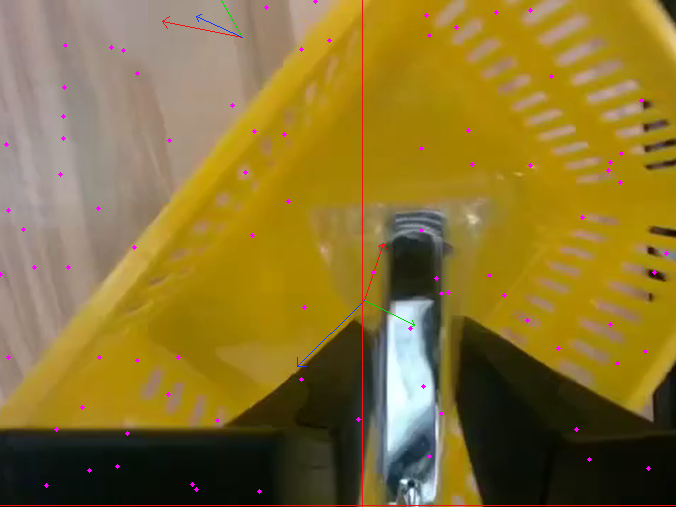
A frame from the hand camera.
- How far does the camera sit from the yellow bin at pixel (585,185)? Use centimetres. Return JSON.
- {"result_cm": 14.3}
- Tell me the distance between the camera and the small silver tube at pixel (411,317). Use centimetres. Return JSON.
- {"result_cm": 9.0}
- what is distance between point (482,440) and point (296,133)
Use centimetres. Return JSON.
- {"result_cm": 9.3}
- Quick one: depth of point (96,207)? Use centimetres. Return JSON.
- {"result_cm": 12.7}
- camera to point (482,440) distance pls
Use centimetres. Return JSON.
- {"result_cm": 8.1}
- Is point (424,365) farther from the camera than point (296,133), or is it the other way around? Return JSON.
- {"result": "point (296,133)"}
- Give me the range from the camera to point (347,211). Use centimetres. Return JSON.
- {"result_cm": 14.0}
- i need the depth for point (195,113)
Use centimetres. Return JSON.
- {"result_cm": 12.9}
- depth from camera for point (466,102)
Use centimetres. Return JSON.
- {"result_cm": 14.4}
